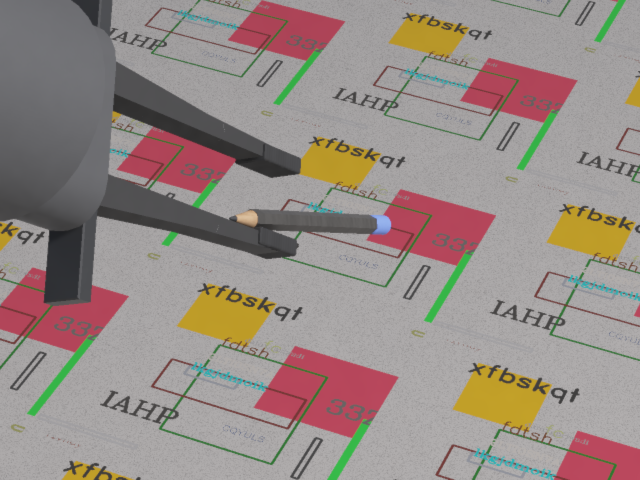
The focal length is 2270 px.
Find the distance between the pencil at (314, 221) and the camera. (in centimeters)
79cm
Check: point (413, 460) nearer than 100cm to camera? Return a boolean.
false
Distance of point (270, 230) from camera < 40cm? Return a boolean.
false
